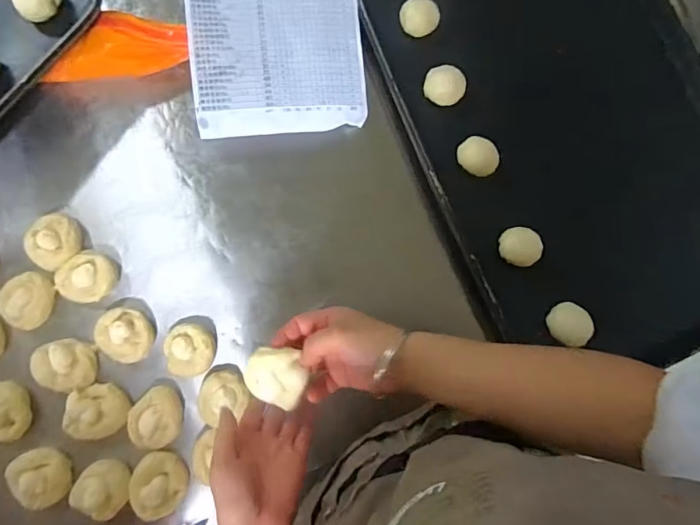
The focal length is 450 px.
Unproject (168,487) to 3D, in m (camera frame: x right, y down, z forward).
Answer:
(-0.198, 0.244, 0.502)

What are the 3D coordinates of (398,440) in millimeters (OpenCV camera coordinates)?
(47, 169, 437)

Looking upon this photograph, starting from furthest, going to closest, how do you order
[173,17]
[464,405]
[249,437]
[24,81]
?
[173,17] > [24,81] > [249,437] > [464,405]

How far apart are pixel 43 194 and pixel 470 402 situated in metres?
0.579

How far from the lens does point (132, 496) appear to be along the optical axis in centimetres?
49.6

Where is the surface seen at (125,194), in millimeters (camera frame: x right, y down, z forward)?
(-280, -86, 554)

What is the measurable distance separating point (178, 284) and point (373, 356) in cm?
29.0

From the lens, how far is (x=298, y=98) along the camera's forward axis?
0.539 m

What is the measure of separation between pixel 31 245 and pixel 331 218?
0.343m

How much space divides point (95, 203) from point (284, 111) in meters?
0.264

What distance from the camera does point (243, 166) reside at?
0.550 metres

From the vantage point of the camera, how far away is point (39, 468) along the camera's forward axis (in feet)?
1.609

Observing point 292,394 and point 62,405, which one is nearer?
point 292,394

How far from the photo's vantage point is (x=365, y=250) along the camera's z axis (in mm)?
583

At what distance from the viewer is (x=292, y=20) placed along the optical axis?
21.12 inches

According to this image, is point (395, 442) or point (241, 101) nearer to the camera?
point (395, 442)

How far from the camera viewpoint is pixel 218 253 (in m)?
0.551

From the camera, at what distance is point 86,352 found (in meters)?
0.516

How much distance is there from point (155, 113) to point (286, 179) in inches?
7.31

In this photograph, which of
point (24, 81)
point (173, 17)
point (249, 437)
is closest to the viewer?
point (249, 437)

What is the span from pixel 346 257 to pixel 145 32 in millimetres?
360

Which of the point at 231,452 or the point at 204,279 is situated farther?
the point at 204,279

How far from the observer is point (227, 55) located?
519 mm
